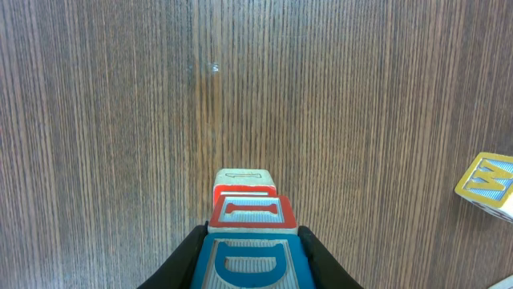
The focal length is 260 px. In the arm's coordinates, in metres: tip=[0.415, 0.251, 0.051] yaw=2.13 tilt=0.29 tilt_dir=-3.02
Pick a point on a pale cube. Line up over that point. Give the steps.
Pale cube: at (244, 176)
Going straight down, the gripper lands at: (241, 186)
Offset right in the picture ≈ 0.000 m
Offset up in the picture ≈ 0.011 m
Picture right, in the arm's axes = (cos(yaw), sin(yaw)) = (cos(2.13), sin(2.13)) = (-0.531, 0.848)
Picture up, in the arm's axes = (-sin(yaw), cos(yaw)) = (-0.848, -0.531)
Move = offset right · picture right + offset up · picture up = 0.000 · (-0.531, 0.848) + 0.011 · (-0.848, -0.531) = (-0.009, -0.006) m
New position = tip + move = (0.415, 0.251) + (-0.009, -0.006) = (0.406, 0.245) m
Length of the move = √((-0.009)² + (-0.006)²) = 0.011 m
Lined up already (within 0.02 m)? 0.011 < 0.02, so yes
